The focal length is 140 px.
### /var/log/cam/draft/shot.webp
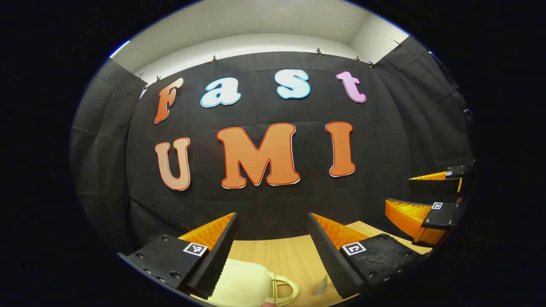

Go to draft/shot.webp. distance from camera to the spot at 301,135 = 52.2 centimetres
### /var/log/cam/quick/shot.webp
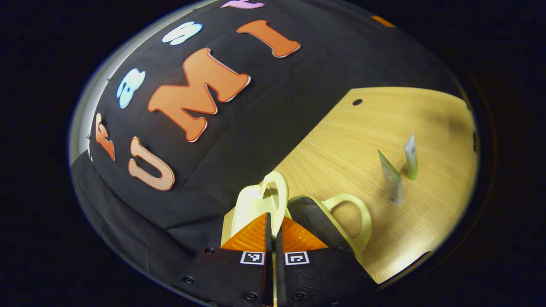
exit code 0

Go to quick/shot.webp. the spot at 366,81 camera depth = 49.0 centimetres
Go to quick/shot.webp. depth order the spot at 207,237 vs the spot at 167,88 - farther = The spot at 207,237
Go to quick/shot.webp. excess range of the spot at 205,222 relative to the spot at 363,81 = 11.4 centimetres
